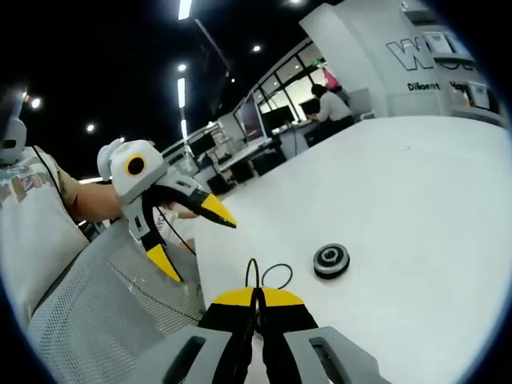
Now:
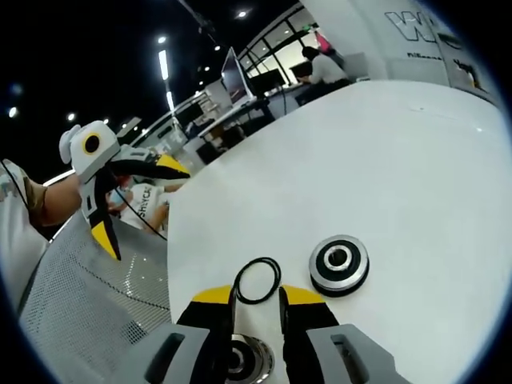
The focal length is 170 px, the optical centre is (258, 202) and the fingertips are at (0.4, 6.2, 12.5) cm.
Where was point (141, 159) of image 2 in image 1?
[186, 193]
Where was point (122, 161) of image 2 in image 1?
[168, 188]
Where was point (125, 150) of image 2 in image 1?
[171, 175]
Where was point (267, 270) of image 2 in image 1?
[282, 270]
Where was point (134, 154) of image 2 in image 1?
[180, 183]
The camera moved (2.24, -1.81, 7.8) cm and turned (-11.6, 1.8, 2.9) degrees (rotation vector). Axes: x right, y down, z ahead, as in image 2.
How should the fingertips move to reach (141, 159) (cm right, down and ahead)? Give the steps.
Same point in image 1: (186, 193)
Lens distortion: too large to triangulate
Depth: about 17.7 cm
Right of the camera: about -15.2 cm
Down from the camera: about -5.6 cm
From the fingertips = (right, down, depth) - fingertips = (-15.2, -5.6, 17.7) - (0.4, 6.2, 12.5) = (-15.6, -11.8, 5.2) cm
Would closing now pinch that exact spot? no
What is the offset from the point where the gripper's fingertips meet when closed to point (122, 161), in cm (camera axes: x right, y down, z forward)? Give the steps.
Same point in image 1: (168, 188)
Lens distortion: too large to triangulate
Depth: about 17.0 cm
Right of the camera: about -18.3 cm
Down from the camera: about -5.6 cm
From the fingertips = (right, down, depth) - fingertips = (-18.3, -5.6, 17.0) - (0.4, 6.2, 12.5) = (-18.7, -11.8, 4.5) cm
Would closing now pinch that exact spot? no
